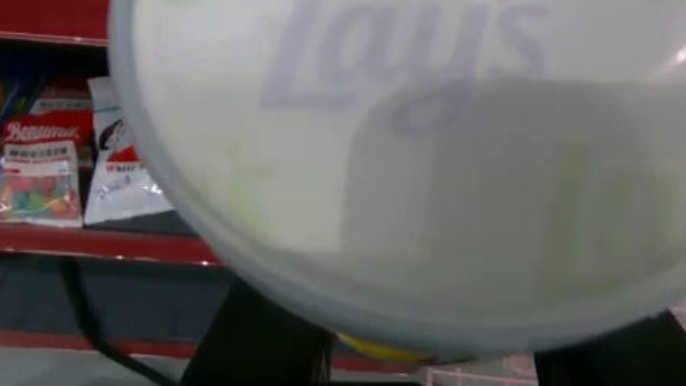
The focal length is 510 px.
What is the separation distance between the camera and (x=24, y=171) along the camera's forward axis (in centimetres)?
73.9

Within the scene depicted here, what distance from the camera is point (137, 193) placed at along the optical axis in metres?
0.73

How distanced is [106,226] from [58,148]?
0.13 metres

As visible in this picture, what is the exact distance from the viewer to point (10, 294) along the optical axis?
3.593ft

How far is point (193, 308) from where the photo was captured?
42.09 inches

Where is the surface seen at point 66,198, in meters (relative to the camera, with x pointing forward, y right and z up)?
(0.732, -0.373, -0.006)

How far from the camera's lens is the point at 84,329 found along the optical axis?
1.06m

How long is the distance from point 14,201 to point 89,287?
1.331 ft

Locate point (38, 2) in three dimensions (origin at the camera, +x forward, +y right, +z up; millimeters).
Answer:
(362, -207, 131)

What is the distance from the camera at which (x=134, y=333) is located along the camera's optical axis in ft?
3.46

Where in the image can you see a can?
(476, 100)

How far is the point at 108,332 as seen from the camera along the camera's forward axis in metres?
1.06

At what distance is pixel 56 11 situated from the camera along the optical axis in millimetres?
364

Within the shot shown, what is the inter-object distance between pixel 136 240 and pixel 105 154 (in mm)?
126
